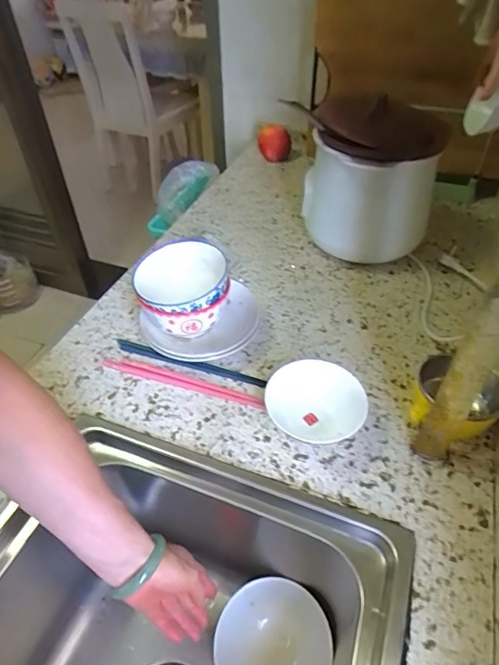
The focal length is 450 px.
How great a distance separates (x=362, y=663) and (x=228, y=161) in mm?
1148

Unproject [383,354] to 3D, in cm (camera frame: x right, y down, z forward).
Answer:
(18.6, 3.1, 62.1)

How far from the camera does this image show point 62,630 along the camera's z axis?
55.6 centimetres

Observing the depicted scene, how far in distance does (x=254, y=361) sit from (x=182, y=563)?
26.3 centimetres

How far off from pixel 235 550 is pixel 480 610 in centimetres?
28.3

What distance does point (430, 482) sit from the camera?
0.49 m

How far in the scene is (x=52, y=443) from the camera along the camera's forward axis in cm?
37.4

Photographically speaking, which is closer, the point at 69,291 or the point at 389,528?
the point at 389,528

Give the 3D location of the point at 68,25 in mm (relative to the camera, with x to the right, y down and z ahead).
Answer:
(-826, -1399, 2037)

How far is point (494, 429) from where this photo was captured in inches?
20.67

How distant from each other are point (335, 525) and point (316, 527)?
1.9 centimetres

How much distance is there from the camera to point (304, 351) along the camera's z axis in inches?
24.89

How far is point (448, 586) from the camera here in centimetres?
41.2

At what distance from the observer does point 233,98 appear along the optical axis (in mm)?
1117

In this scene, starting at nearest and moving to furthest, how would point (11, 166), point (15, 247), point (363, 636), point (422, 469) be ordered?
1. point (363, 636)
2. point (422, 469)
3. point (11, 166)
4. point (15, 247)

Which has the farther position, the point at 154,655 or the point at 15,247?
the point at 15,247

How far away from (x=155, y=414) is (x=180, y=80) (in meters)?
2.33

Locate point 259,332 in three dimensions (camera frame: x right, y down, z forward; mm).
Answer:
(16, 0, 665)

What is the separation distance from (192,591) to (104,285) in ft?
5.90

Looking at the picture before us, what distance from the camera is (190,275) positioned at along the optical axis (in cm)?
63.6

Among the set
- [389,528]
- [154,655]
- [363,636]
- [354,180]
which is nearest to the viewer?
[363,636]

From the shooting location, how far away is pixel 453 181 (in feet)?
3.09
